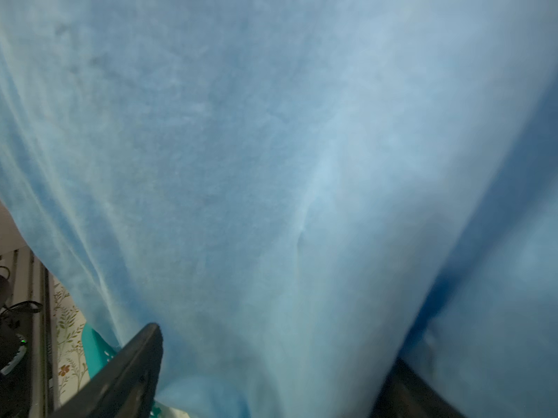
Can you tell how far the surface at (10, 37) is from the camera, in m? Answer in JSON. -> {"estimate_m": 0.057}
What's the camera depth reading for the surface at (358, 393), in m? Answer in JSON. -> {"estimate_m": 0.074}
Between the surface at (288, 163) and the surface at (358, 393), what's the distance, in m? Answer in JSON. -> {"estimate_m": 0.068}
